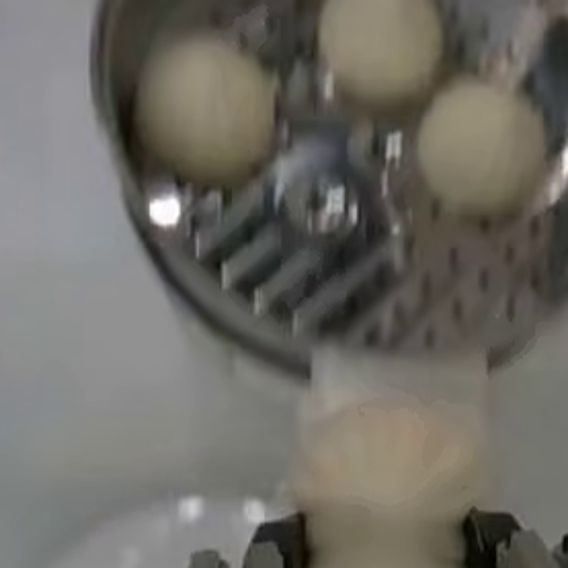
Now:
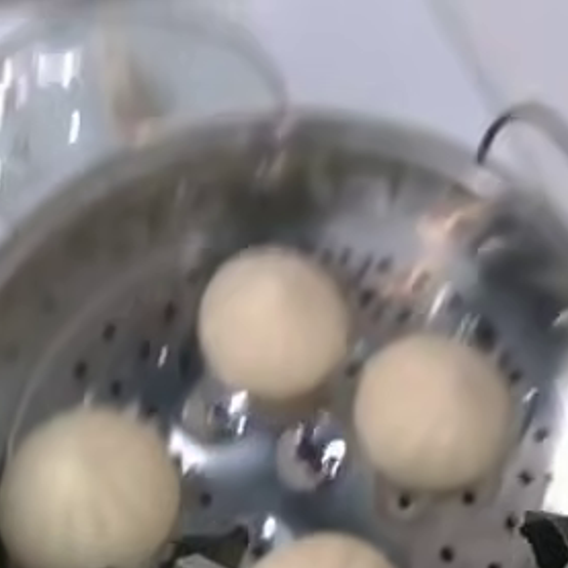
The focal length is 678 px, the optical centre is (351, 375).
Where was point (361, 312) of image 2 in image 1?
[453, 58]
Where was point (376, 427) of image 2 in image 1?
[436, 135]
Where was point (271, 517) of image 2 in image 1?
[332, 182]
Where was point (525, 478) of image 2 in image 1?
[535, 223]
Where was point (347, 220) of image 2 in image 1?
out of view
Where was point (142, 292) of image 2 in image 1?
out of view
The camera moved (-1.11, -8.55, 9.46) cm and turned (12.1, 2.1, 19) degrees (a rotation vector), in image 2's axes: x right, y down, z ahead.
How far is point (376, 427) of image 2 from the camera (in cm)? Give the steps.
Same point in image 1: (436, 135)
Lens distortion: small
Without the rotation = (436, 135) rotated by (-12.1, -2.1, -19) degrees = (352, 275)
Disparity in y = 275 - 427 = -152 px
Pixels from centre = 275 - 375 = -100 px
Depth = (focal length × move down - pixels from centre × move ahead) / disparity = (678 × (-8.55) - (-100) × 9.46) / (-152) = (-5796.9 - (-946)) / (-152) = -4850.9 / (-152) = 31.9 cm
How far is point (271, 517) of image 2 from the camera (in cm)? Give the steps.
Same point in image 1: (332, 182)
Lens distortion: small
Without the rotation = (332, 182) rotated by (-12.1, -2.1, -19) degrees = (272, 347)
Disparity in y = 347 - 517 = -170 px
Pixels from centre = 347 - 375 = -28 px
Depth = (focal length × move down - pixels from centre × move ahead) / disparity = (678 × (-8.55) - (-28) × 9.46) / (-170) = (-5796.9 - (-264.88)) / (-170) = -5532.02 / (-170) = 32.5 cm
